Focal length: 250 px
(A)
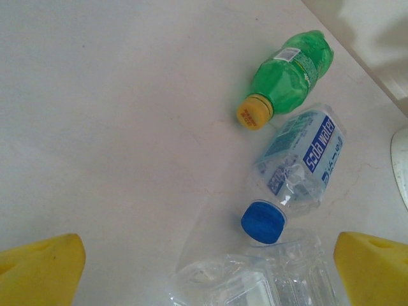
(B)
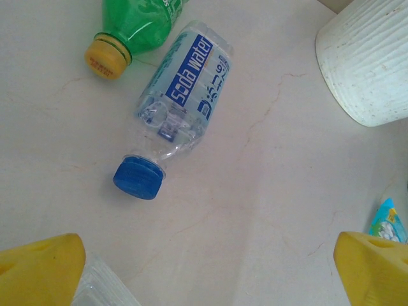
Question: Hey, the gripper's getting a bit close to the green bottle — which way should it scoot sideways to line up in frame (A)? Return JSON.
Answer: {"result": "right"}

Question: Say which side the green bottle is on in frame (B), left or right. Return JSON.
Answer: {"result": "left"}

